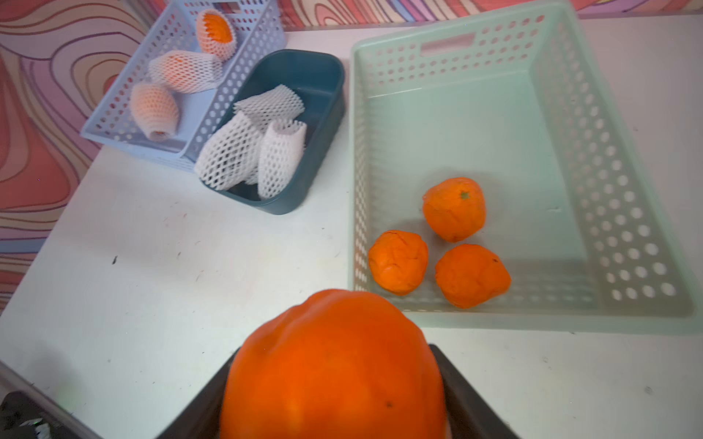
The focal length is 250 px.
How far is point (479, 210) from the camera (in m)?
0.255
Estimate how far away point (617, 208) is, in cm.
22.5
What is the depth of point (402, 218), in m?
0.323
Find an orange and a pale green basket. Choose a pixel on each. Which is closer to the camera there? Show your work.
Orange: at (472, 276), depth ≈ 23.6 cm
Pale green basket: at (482, 98), depth ≈ 35.9 cm
Depths: 23.6 < 35.9
Closer to the camera: orange
